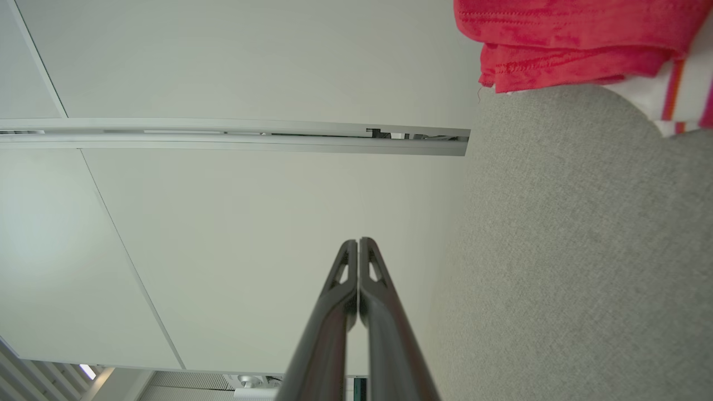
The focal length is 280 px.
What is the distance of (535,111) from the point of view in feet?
0.73

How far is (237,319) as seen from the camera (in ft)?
2.81

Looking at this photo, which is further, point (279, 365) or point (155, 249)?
point (279, 365)

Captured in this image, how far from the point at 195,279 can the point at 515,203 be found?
84.1 centimetres

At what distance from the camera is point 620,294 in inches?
5.54

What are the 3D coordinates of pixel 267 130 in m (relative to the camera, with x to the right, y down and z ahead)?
(-0.191, -0.151, 0.593)

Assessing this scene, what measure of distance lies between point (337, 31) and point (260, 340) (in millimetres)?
919

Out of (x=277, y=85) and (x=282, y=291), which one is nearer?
(x=277, y=85)

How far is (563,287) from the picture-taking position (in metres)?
0.18

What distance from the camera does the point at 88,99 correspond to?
1.860 ft

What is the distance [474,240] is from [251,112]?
498mm

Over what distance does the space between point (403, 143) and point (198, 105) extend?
443 mm

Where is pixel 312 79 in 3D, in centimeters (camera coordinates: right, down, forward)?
(-8.4, -24.1, 54.5)

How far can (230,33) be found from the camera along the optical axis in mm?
507

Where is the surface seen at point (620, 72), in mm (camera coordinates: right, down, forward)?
(112, -54, 110)

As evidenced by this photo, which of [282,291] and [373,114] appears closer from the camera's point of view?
[373,114]

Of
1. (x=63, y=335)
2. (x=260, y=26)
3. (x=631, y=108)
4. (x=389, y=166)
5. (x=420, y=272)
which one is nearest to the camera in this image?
(x=631, y=108)

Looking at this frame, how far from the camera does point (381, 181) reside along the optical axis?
2.090ft

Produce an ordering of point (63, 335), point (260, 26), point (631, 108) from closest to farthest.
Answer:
point (631, 108) → point (260, 26) → point (63, 335)

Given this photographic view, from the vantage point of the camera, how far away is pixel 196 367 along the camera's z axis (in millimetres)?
987

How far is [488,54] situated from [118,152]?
76.8cm

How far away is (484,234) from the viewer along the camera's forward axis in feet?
0.98

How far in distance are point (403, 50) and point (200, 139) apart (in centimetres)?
46.4
